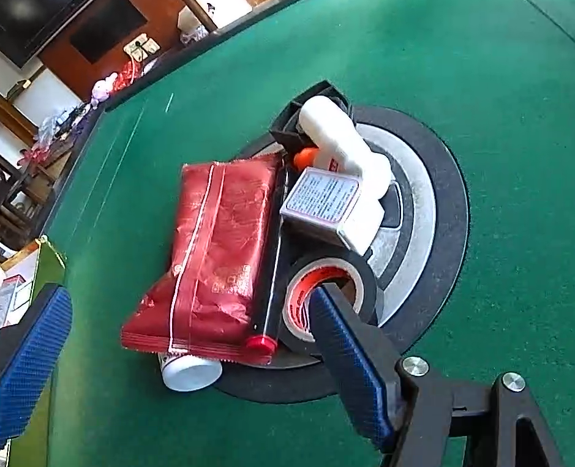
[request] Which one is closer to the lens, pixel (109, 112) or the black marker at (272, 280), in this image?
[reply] The black marker at (272, 280).
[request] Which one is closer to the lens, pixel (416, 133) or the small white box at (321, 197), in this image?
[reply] The small white box at (321, 197).
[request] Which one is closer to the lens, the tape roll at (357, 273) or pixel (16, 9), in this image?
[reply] The tape roll at (357, 273).
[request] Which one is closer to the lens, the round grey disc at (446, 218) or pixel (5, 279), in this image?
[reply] The round grey disc at (446, 218).
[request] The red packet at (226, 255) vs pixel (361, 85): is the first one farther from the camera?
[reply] Nope.
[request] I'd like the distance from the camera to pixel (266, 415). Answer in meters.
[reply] About 0.19 meters.
